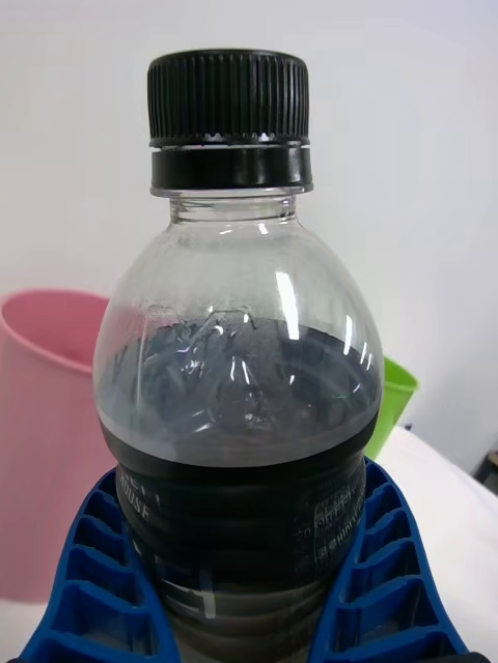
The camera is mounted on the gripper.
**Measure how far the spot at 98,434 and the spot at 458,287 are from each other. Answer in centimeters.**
76.8 cm

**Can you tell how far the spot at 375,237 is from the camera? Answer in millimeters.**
645 mm

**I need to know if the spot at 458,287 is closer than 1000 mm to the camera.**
yep

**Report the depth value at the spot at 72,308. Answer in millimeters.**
382 mm

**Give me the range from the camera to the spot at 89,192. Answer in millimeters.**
408 mm

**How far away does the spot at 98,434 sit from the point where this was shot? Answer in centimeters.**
28.6 cm

